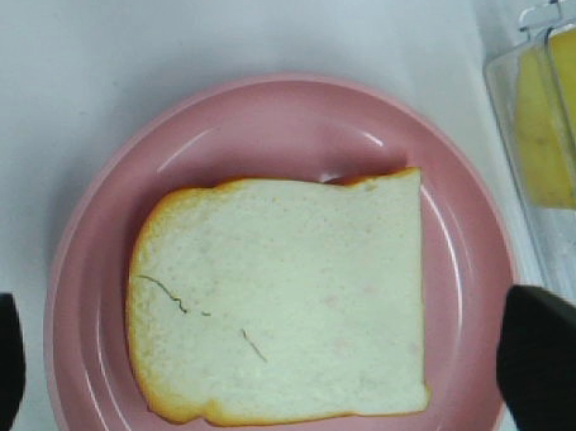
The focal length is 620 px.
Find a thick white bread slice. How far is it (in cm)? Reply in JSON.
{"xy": [276, 305], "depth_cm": 26.4}
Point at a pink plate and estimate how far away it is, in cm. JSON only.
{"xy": [284, 127], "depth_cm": 28.6}
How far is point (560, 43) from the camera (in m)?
0.271
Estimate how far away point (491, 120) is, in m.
0.329
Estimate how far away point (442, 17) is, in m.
0.323
